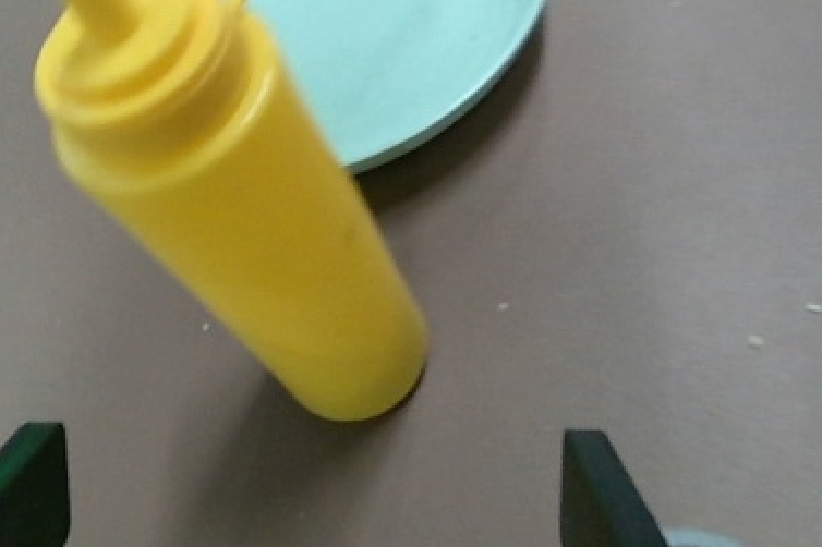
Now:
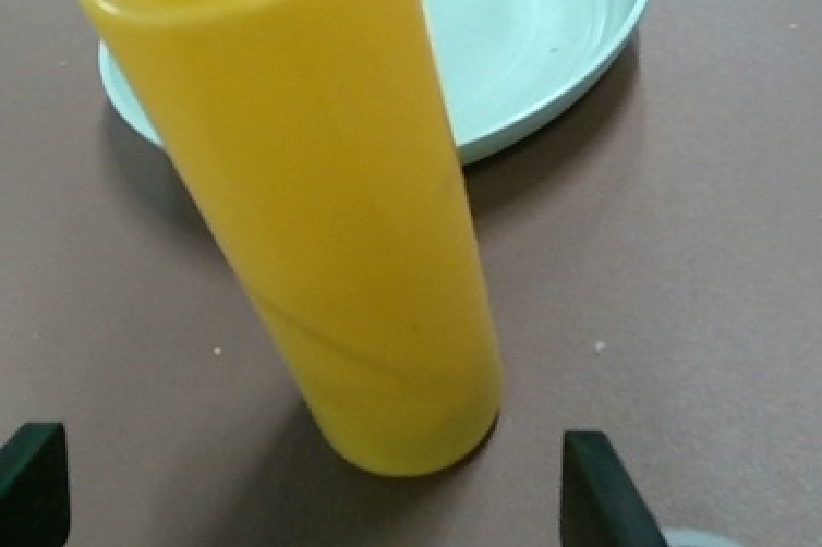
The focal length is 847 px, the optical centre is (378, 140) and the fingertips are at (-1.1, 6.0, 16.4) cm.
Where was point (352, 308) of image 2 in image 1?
[295, 326]
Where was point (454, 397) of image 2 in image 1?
[383, 366]
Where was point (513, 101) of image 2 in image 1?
[438, 94]
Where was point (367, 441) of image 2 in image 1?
[323, 398]
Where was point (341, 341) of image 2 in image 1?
[290, 346]
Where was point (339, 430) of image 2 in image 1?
[301, 391]
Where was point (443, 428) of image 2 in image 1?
[379, 386]
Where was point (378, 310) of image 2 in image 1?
[312, 325]
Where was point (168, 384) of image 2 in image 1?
[168, 357]
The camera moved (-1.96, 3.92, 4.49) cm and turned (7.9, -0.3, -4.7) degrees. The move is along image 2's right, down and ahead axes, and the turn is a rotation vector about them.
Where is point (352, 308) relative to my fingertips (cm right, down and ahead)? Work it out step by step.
In image 1: (295, 326)
Lens distortion: small
Corrected for the turn = (295, 326) rotated by (-7.9, 0.3, 4.7) degrees = (276, 445)
Disparity in y = 445 - 308 = 137 px
Pixels from centre = 445 - 140 = 305 px
Depth = (focal length × move down - pixels from centre × move ahead) / disparity = (847 × 3.92 - 305 × 4.49) / 137 = (3320.24 - 1369.45) / 137 = 1950.79 / 137 = 14.2 cm
Right of the camera = (x - centre x) × depth / focal length = (352 - 378) × 14.2 / 847 = -0.4 cm
Down from the camera = (y - centre y) × depth / focal length = (308 - 140) × 14.2 / 847 = 2.8 cm
Offset = (right, down, depth) - fingertips = (-0.4, 2.8, 14.2) - (-1.1, 6.0, 16.4) = (0.7, -3.2, -2.2) cm
Between the fingers? no
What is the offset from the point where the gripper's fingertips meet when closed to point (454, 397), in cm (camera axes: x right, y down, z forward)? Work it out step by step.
In image 1: (383, 366)
Lens distortion: small
Corrected for the turn = (383, 366) rotated by (-7.9, 0.3, 4.7) degrees = (363, 496)
Disparity in y = 496 - 397 = 99 px
Pixels from centre = 496 - 140 = 356 px
Depth = (focal length × move down - pixels from centre × move ahead) / disparity = (847 × 3.92 - 356 × 4.49) / 99 = (3320.24 - 1598.44) / 99 = 1721.8 / 99 = 17.4 cm
Right of the camera = (x - centre x) × depth / focal length = (454 - 378) × 17.4 / 847 = 1.6 cm
Down from the camera = (y - centre y) × depth / focal length = (397 - 140) × 17.4 / 847 = 5.3 cm
Offset = (right, down, depth) - fingertips = (1.6, 5.3, 17.4) - (-1.1, 6.0, 16.4) = (2.7, -0.7, 1.0) cm
Between the fingers? maybe
